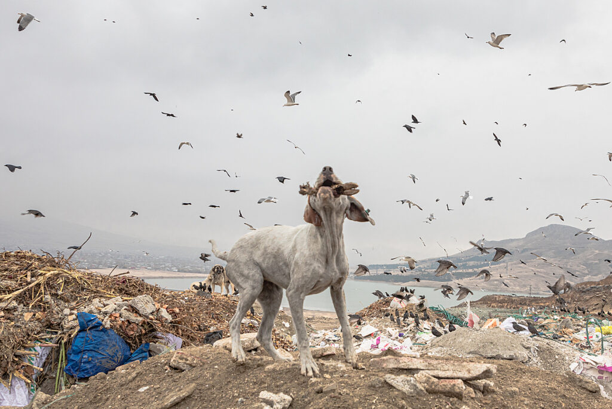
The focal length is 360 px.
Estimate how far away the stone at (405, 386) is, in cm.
293.0
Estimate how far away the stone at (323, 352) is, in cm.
436.7
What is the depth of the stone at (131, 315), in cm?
560.2
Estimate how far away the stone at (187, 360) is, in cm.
418.4
